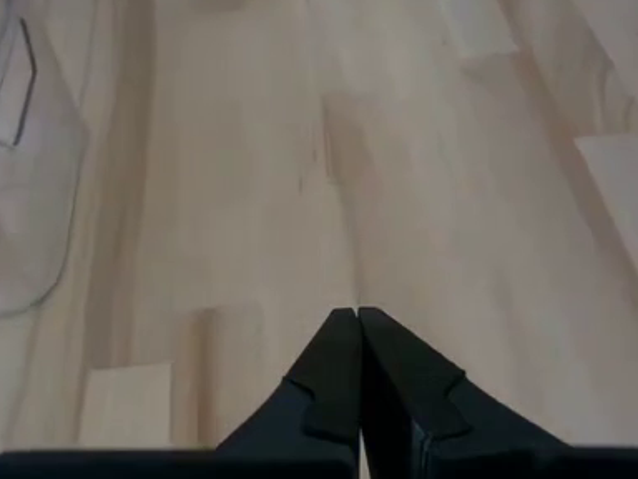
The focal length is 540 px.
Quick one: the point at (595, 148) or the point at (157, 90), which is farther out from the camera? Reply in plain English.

The point at (157, 90) is the more distant one.

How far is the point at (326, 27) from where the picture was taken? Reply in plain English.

38.4 cm, roughly.

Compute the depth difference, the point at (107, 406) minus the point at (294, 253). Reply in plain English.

My estimate is -3.9 cm.

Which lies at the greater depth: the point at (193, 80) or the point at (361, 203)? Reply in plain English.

It's the point at (193, 80).

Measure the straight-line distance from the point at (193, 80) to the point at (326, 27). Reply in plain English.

I'd say 10.3 cm.

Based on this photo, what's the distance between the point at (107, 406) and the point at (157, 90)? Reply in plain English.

About 21.1 cm.

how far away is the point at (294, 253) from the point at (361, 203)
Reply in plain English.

The distance is about 4.8 cm.

